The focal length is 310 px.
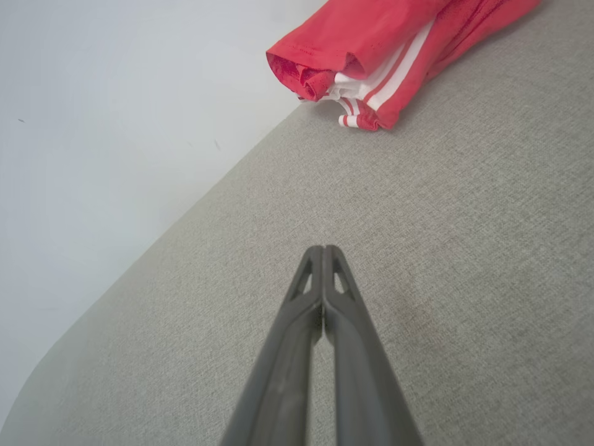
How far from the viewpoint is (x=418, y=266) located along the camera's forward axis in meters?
0.143

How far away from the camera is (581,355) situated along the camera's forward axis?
0.295 feet

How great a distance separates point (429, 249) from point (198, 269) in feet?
0.663

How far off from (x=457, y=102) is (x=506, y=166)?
65mm

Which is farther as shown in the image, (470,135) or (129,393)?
(129,393)

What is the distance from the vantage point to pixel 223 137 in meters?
0.548

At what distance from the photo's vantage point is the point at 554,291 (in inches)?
4.07

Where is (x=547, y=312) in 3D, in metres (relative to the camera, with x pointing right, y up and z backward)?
(0.093, -0.034, -0.102)

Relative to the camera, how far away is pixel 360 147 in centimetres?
22.1

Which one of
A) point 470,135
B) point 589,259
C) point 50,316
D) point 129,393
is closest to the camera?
point 589,259

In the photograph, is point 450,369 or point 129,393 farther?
point 129,393

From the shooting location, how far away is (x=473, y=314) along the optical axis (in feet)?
0.385

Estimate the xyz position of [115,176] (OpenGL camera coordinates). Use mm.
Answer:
(-310, 79, -554)

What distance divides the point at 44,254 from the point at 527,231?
2.447ft

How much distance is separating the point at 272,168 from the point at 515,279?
9.06 inches

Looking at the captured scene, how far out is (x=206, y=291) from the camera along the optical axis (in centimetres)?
24.7

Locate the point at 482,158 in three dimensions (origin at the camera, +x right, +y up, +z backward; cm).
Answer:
(9.8, 3.4, -15.0)

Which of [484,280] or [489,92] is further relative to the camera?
[489,92]

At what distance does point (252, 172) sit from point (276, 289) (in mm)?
167

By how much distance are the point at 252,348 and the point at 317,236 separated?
0.078m

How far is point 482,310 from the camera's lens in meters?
0.116

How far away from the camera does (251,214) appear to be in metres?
0.270

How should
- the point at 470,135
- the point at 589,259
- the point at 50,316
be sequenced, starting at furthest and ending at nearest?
the point at 50,316 > the point at 470,135 > the point at 589,259
